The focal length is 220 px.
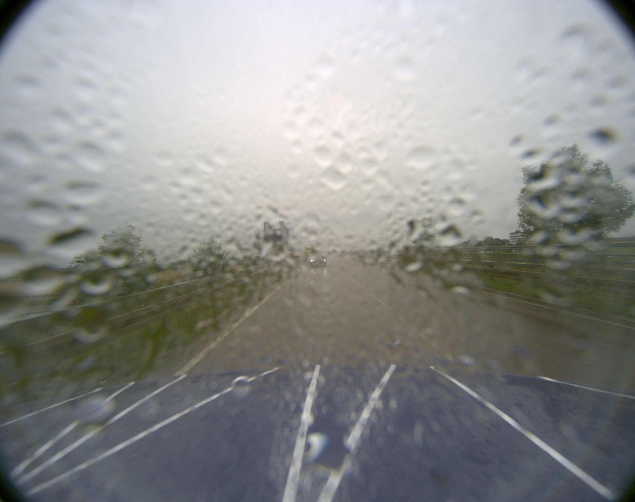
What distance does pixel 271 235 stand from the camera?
87.4ft

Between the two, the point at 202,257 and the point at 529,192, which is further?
the point at 202,257

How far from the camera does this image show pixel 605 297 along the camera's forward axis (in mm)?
4879

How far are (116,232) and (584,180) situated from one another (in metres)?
22.8

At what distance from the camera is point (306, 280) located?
516 inches

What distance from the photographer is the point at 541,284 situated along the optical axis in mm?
6301

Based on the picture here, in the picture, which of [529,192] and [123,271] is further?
[529,192]

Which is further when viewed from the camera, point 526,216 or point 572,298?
point 526,216

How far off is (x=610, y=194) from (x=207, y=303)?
59.0ft

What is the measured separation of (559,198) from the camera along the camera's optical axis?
1183 cm

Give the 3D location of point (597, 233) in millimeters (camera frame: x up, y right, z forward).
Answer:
(1036, 14767, 11827)

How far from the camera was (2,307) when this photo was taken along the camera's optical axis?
50914 mm

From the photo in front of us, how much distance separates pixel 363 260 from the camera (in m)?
31.2

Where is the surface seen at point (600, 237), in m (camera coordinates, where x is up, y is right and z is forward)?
(0.81, 14.67, 11.61)

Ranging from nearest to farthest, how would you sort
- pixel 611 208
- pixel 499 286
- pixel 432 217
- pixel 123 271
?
pixel 499 286 → pixel 123 271 → pixel 611 208 → pixel 432 217

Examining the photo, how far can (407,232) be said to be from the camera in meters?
34.1

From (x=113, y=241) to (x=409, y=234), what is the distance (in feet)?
110

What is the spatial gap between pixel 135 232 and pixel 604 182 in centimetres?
2291

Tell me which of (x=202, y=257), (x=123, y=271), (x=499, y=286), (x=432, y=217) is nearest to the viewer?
(x=499, y=286)

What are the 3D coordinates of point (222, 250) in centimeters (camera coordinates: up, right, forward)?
(32, -1083, 2515)

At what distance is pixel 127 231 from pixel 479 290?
1421cm

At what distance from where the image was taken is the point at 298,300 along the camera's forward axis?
7.77m

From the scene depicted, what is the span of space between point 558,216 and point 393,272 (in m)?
9.22
